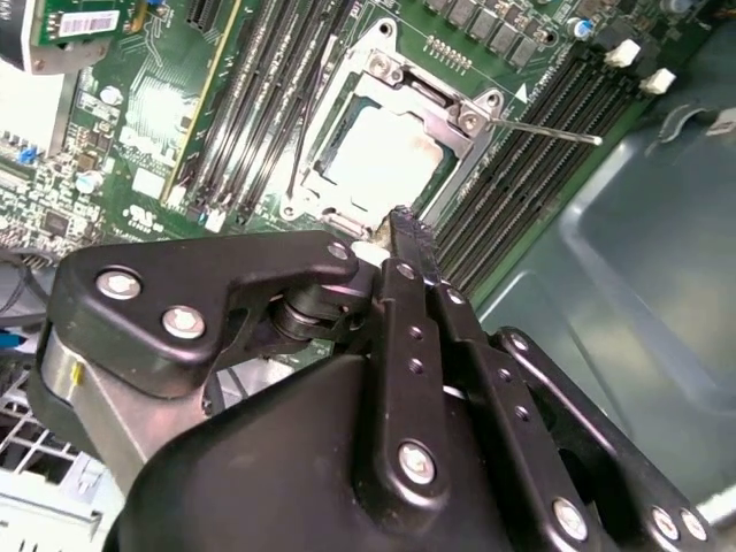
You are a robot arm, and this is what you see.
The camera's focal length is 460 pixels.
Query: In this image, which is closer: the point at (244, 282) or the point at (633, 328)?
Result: The point at (244, 282).
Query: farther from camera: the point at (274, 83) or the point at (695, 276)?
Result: The point at (274, 83).
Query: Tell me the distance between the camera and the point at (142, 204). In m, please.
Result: Approximately 0.229 m.
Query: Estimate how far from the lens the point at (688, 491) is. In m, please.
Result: Approximately 0.121 m.
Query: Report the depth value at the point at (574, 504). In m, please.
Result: Approximately 0.068 m.
